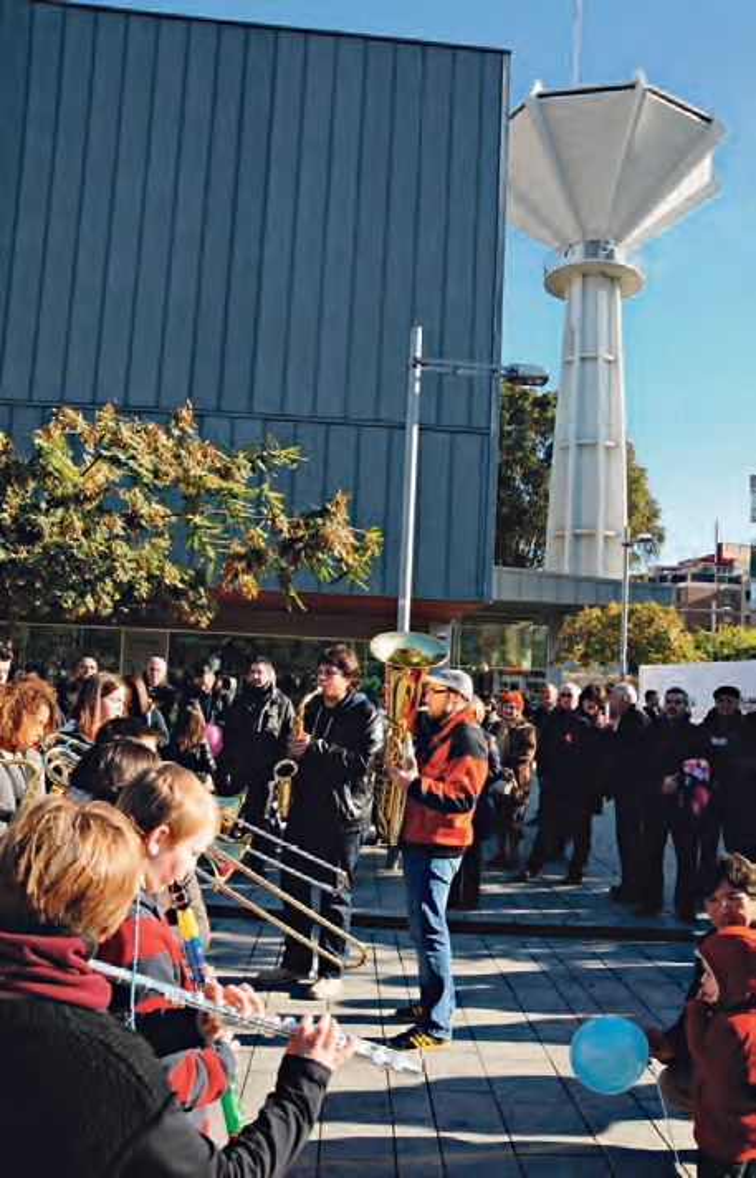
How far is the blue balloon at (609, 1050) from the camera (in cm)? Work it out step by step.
Edge pixels: (568, 1055), (649, 1055)
Physical size ≈ 26.0 cm
Size in pixels = 649 - 568 = 81 px
Focal length ≈ 1040 px
Depth = focal length * physical size / size in pixels = 1040 * 26.0 / 81 = 333.8 cm
